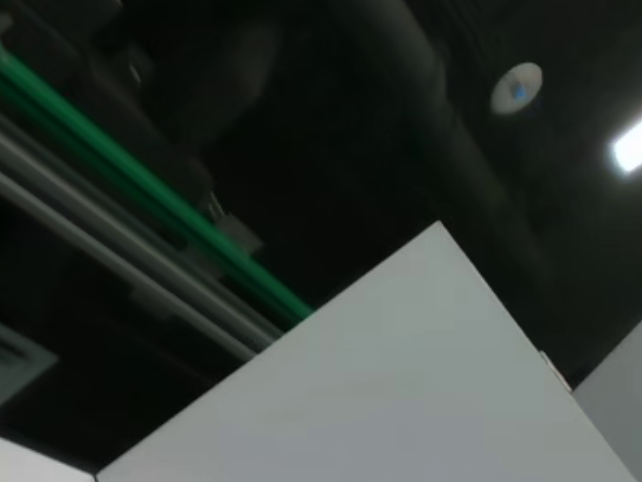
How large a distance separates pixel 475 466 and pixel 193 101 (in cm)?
214.6

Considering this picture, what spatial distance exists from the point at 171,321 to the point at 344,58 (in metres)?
0.966

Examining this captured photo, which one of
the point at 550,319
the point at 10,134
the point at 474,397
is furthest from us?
the point at 550,319

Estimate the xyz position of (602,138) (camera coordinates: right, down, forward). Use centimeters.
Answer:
(117.7, -42.9, 482.5)

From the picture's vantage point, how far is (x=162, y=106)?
9.619 ft

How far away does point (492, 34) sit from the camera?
3.967 metres

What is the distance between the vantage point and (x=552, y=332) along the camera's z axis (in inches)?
208.54

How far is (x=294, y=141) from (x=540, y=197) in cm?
166.9

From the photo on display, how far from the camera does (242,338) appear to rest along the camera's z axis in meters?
3.224

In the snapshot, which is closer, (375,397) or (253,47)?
(375,397)

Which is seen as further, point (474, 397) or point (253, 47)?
point (253, 47)

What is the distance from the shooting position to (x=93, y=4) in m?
2.393

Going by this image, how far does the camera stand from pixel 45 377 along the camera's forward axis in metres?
3.285

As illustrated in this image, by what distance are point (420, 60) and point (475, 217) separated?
1.367 metres

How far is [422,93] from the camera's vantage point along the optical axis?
3.507 m

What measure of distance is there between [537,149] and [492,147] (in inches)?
10.97

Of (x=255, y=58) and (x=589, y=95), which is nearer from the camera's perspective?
(x=255, y=58)

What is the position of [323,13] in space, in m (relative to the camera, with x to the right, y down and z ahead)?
(0.007, -0.639, 3.237)

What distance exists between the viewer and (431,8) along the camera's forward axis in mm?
3740

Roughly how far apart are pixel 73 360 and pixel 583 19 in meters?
2.178

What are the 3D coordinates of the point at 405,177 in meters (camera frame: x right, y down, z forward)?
(0.308, -0.233, 4.150)

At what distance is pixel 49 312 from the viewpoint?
10.195 feet

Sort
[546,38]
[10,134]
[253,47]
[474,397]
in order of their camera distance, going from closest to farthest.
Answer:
[474,397], [10,134], [253,47], [546,38]
